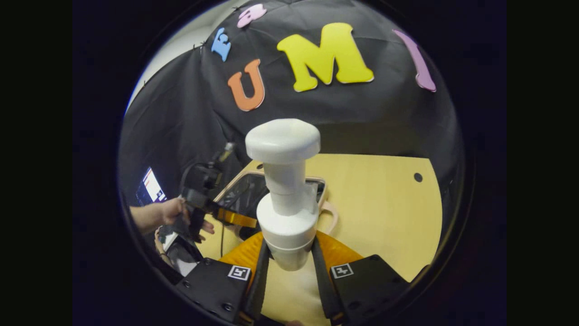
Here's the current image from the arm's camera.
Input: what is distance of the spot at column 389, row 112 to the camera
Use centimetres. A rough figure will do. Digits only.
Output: 47
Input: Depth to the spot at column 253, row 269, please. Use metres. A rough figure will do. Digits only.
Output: 0.08
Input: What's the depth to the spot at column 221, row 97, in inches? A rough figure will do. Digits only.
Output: 27
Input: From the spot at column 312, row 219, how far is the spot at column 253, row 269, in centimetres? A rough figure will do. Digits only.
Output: 6
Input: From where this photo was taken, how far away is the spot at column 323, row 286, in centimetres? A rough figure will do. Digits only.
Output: 6
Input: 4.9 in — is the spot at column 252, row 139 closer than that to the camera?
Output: yes
